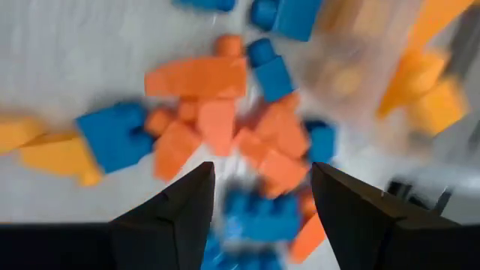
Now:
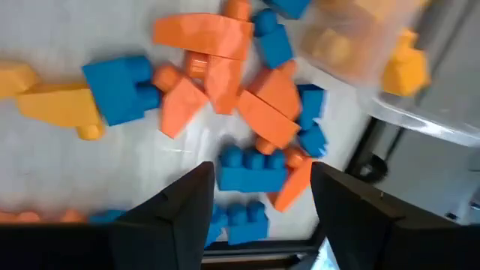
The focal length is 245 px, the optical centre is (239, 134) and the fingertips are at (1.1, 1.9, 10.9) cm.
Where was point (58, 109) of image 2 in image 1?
[56, 158]
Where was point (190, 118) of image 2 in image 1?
[184, 163]
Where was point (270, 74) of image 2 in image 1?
[269, 109]
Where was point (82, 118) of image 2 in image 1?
[79, 166]
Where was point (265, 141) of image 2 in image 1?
[273, 183]
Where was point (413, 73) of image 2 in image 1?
[443, 108]
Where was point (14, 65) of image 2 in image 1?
[17, 119]
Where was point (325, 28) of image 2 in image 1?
[327, 58]
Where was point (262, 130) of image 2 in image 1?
[267, 171]
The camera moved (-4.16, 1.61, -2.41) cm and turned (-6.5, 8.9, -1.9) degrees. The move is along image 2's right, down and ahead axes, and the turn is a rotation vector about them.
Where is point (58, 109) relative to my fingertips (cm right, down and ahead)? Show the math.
In image 1: (56, 158)
Lens distortion: small
With the camera's turn undone = (56, 158) rotated by (6.5, -8.9, 1.9) degrees = (-11, 124)
Shift in x = -11 - 58 = -69 px
Pixels from centre = -11 - 239 = -250 px
Depth = (focal length × move right - pixels from centre × move ahead) / shift = (245 × (-4.16) - (-250) × (-2.41)) / (-69) = (-1019.2 - 602.5) / (-69) = -1621.7 / (-69) = 23.5 cm
Right of the camera = (x - centre x) × depth / focal length = (58 - 239) × 23.5 / 245 = -17.4 cm
Down from the camera = (y - centre y) × depth / focal length = (109 - 134) × 23.5 / 245 = -2.4 cm
From the fingertips = (right, down, depth) - fingertips = (-17.4, -2.4, 23.5) - (1.1, 1.9, 10.9) = (-18.5, -4.3, 12.6) cm
Would closing now pinch that exact spot? no
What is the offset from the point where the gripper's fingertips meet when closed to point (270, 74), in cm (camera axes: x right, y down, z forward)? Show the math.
In image 1: (269, 109)
Lens distortion: small
With the camera's turn undone = (269, 109) rotated by (6.5, -8.9, 1.9) degrees = (232, 81)
Shift in x = 232 - 270 = -38 px
Pixels from centre = 232 - 239 = -7 px
Depth = (focal length × move right - pixels from centre × move ahead) / shift = (245 × (-4.16) - (-7) × (-2.41)) / (-38) = (-1019.2 - 16.87) / (-38) = -1036.07 / (-38) = 27.3 cm
Right of the camera = (x - centre x) × depth / focal length = (270 - 239) × 27.3 / 245 = 3.5 cm
Down from the camera = (y - centre y) × depth / focal length = (74 - 134) × 27.3 / 245 = -6.7 cm
From the fingertips = (right, down, depth) - fingertips = (3.5, -6.7, 27.3) - (1.1, 1.9, 10.9) = (2.4, -8.6, 16.4) cm
Would closing now pinch that exact spot? no
